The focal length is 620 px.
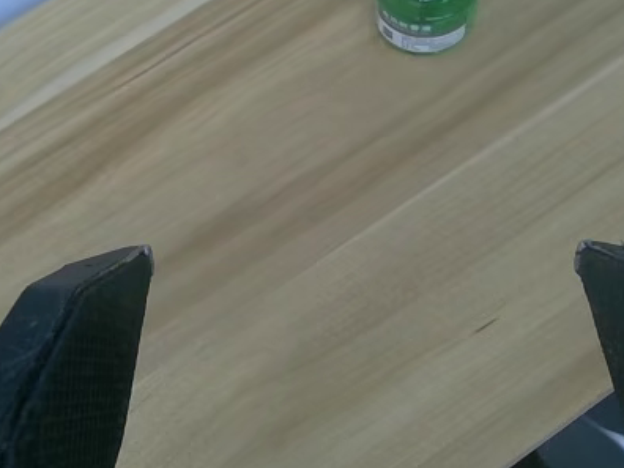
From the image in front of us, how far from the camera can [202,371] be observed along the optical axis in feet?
0.787

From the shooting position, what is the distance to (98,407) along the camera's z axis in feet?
0.252

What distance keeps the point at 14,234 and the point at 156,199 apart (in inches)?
2.60

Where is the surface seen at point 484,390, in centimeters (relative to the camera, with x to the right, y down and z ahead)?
(6.1, 5.5, 22.3)

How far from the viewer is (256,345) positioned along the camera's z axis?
23.9 centimetres

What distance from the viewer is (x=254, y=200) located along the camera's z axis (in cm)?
25.5

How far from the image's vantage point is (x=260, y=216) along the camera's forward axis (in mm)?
252

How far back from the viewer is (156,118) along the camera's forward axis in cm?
27.5

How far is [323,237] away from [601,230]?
0.104 metres

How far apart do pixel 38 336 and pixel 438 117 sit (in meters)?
0.209

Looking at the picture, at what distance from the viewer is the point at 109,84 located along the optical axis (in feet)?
0.940

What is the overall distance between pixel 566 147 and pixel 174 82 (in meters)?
0.169

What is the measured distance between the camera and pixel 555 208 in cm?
23.5

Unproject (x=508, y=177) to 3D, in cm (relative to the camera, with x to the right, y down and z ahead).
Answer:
(7.6, -2.2, 24.1)

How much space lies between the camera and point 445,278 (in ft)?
0.769

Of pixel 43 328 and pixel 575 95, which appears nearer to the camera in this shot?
pixel 43 328

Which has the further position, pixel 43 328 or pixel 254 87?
pixel 254 87

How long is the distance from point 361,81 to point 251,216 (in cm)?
7.4

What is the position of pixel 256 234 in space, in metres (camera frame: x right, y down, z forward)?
(-0.022, 0.000, 0.251)

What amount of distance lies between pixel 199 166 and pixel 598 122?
0.532 ft
